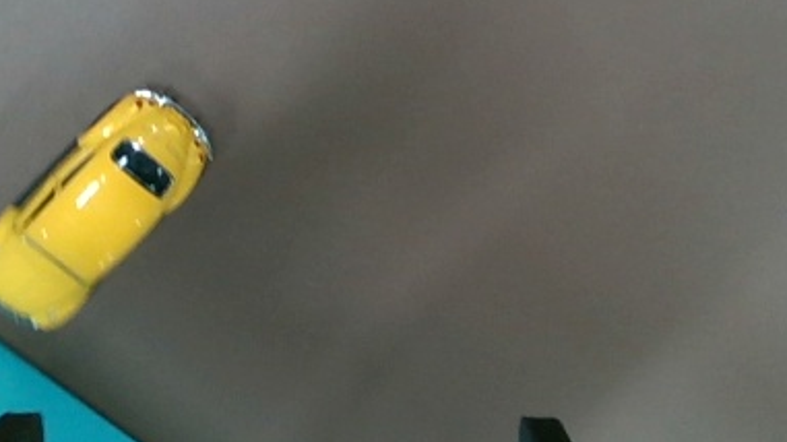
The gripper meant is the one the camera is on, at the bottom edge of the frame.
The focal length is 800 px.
how far to strafe and how far to raise or lower to aim at the car at (143, 155)
Report lengths in mm. Left 57mm and up 42mm
How far forward is the car at (143, 155), measured from the fingertips along where the gripper points? Report lengths in mm. Approx. 121mm
